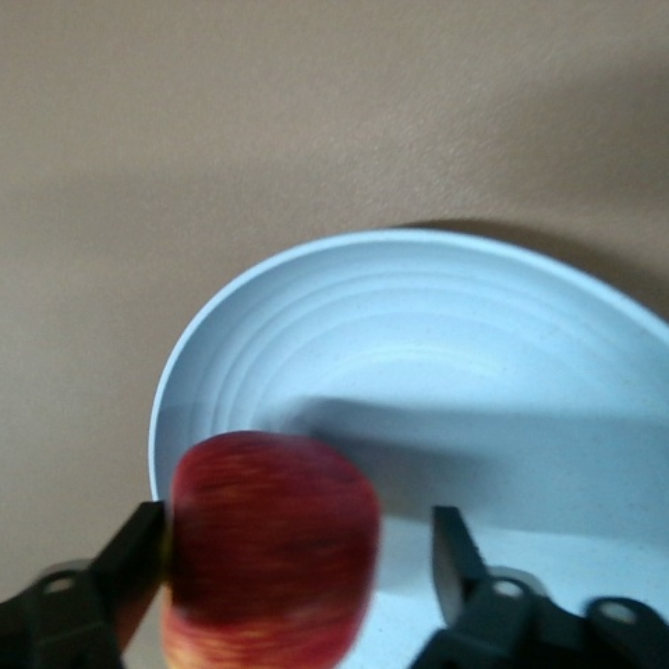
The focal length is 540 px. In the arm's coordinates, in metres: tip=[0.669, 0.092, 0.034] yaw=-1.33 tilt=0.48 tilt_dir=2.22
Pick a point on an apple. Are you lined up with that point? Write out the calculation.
Apple: at (275, 516)
Spot straight below the gripper: (299, 544)
Gap right in the image ≈ 0.004 m
Gap up in the image ≈ 0.022 m
Image right, in the arm's axes = (cos(yaw), sin(yaw)) = (cos(-1.33), sin(-1.33)) = (0.238, -0.971)
Image up, in the arm's axes = (-sin(yaw), cos(yaw)) = (0.971, 0.238)
Move = gap right × image right + gap up × image up = 0.004 × (0.238, -0.971) + 0.022 × (0.971, 0.238) = (0.022, 0.001) m
New position = tip + move = (0.669, 0.092) + (0.022, 0.001) = (0.691, 0.093) m
Distance to move = √(0.022² + 0.001²) = 0.022 m
Lined up (within 0.02 m)? 0.022 ≥ 0.02, so no
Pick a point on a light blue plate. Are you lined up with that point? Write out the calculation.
Light blue plate: at (491, 382)
Spot straight below the gripper: (299, 544)
Gap right in the image ≈ 0.049 m
Gap up in the image ≈ 0.049 m
Image right, in the arm's axes = (cos(yaw), sin(yaw)) = (cos(-1.33), sin(-1.33)) = (0.238, -0.971)
Image up, in the arm's axes = (-sin(yaw), cos(yaw)) = (0.971, 0.238)
Move = gap right × image right + gap up × image up = 0.049 × (0.238, -0.971) + 0.049 × (0.971, 0.238) = (0.059, -0.036) m
New position = tip + move = (0.669, 0.092) + (0.059, -0.036) = (0.728, 0.056) m
Distance to move = √(0.059² + (-0.036)²) = 0.069 m
Lined up (within 0.02 m)? 0.069 ≥ 0.02, so no
